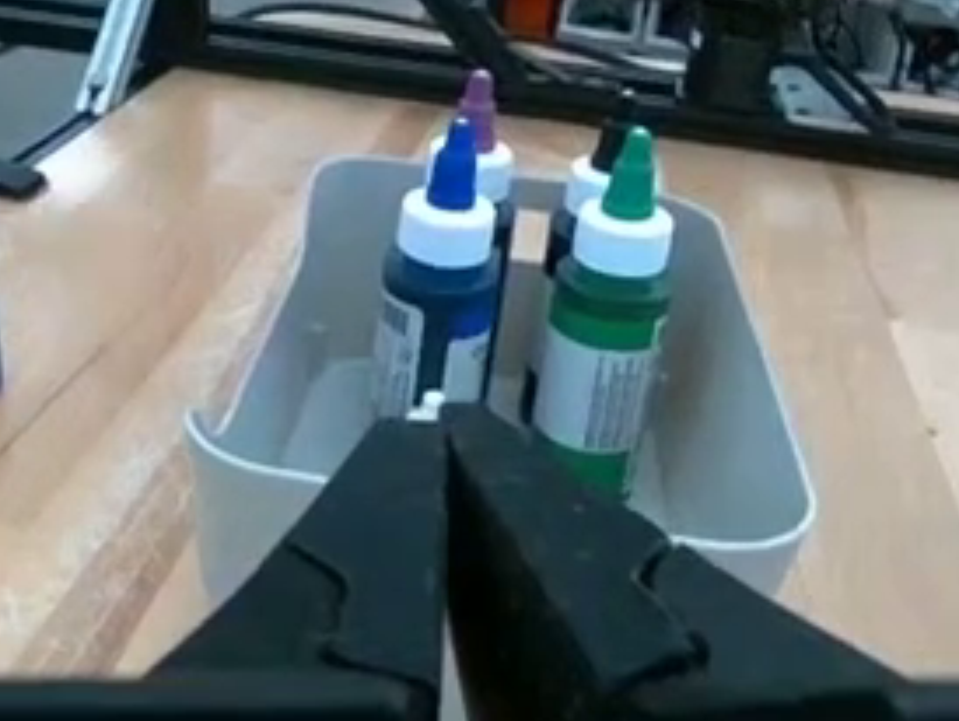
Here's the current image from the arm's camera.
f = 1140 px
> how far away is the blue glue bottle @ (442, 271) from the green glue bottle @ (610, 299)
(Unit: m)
approximately 0.049 meters
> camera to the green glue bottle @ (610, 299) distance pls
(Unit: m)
approximately 0.322 meters
